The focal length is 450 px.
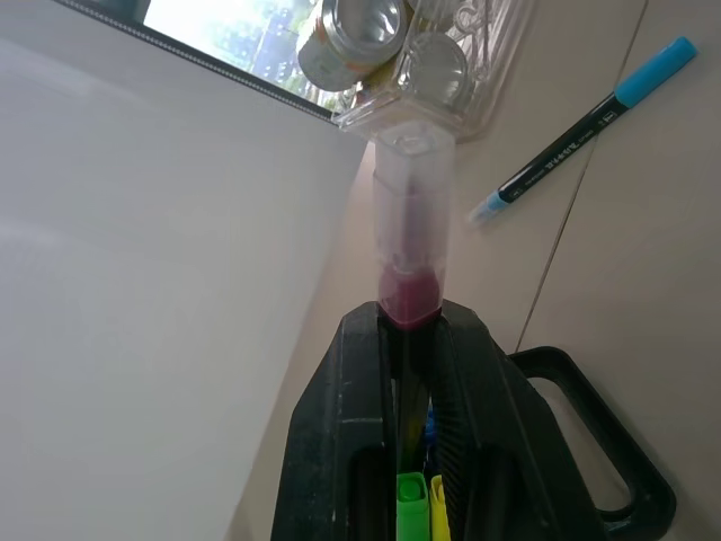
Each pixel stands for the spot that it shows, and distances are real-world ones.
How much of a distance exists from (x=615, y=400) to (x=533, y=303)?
64 millimetres

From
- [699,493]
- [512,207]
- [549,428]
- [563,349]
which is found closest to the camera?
[549,428]

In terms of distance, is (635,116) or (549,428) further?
(635,116)

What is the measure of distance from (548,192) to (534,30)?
125 mm

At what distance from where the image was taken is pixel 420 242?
0.072 meters

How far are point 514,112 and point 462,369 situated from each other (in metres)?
0.235

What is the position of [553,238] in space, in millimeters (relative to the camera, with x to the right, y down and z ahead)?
(87, -15, 202)

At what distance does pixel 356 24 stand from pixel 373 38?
0.016 meters

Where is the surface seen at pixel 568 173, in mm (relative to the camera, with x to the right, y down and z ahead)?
(97, -46, 208)

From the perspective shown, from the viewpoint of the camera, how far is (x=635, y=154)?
0.580 feet

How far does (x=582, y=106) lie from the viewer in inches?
8.34

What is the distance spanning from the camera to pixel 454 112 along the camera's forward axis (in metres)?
0.321

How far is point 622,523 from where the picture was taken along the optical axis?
12.3cm

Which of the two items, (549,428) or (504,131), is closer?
(549,428)

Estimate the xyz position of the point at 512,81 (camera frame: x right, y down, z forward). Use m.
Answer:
(0.093, -0.118, 0.275)

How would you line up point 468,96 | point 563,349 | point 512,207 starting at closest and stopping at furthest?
point 563,349
point 512,207
point 468,96

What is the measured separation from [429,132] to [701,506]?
12.2cm

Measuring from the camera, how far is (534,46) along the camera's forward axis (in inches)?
10.50

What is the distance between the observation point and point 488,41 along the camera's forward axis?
297 millimetres

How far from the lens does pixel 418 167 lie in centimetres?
6.7

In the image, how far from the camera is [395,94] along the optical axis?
351 millimetres

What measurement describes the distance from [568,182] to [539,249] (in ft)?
0.111

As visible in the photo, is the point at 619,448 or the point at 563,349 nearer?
the point at 619,448
